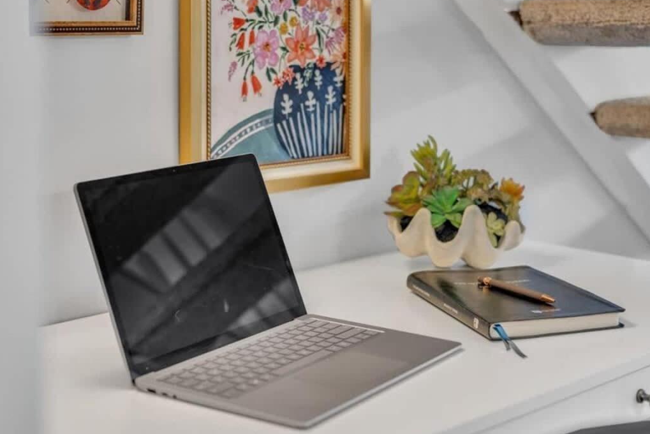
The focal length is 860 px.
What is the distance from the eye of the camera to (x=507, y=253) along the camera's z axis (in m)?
1.57

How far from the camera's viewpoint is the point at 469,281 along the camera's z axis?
1.30 metres

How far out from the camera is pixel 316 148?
1489 mm

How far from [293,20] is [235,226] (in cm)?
42

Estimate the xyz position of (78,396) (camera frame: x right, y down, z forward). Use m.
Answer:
(-0.26, 0.19, 0.93)

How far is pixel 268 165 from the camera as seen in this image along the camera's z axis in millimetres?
1421

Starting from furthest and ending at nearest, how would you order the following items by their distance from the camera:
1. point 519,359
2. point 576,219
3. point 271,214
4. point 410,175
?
point 576,219 > point 410,175 > point 271,214 > point 519,359

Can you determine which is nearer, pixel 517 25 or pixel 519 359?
pixel 519 359

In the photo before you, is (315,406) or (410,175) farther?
(410,175)

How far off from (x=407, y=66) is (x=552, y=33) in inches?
10.6

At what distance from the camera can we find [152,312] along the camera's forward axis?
1013mm

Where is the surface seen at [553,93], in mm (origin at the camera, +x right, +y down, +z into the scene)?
(484, -261, 1806)

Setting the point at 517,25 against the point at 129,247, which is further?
the point at 517,25

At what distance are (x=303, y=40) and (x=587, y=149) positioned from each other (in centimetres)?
80

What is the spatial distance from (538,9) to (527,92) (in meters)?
0.29

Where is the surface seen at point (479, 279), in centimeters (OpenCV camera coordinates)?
(23, 9, 129)

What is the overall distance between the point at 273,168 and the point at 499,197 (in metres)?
0.38

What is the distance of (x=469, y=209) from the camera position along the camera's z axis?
1393 millimetres

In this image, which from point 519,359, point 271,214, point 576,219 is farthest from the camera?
point 576,219

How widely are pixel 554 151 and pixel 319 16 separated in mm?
705

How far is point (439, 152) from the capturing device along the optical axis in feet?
5.60

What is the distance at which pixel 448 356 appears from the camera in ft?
3.36

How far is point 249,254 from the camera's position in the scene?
3.82ft
